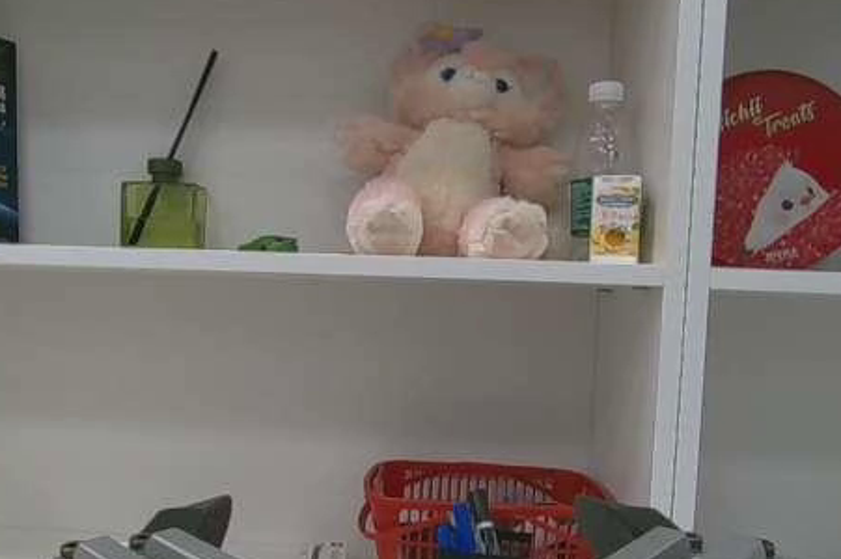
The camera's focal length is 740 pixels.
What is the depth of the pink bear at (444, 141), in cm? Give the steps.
Physical span ≈ 21.8 cm
Edge pixels: (342, 138), (541, 144)
Span in the image = √((541 - 342)² + (144 - 138)²) = 199 px
Depth = focal length × physical span / span in the image = 740 × 21.8 / 199 = 81.1 cm
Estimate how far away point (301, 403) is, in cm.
89.2
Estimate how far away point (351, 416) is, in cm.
88.8
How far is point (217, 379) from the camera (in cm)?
89.9
